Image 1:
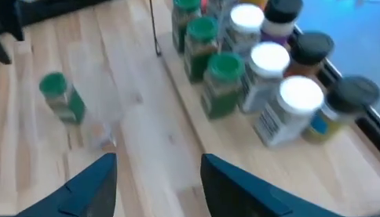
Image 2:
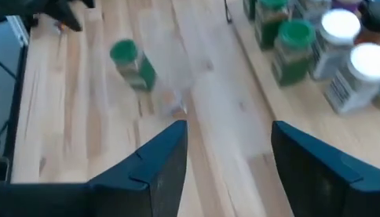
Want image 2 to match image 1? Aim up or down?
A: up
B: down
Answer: A: up
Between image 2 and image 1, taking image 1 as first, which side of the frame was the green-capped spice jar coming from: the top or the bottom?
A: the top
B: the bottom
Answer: B: the bottom
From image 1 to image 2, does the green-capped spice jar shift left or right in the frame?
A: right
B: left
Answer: A: right
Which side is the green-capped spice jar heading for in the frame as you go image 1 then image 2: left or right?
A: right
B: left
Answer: A: right
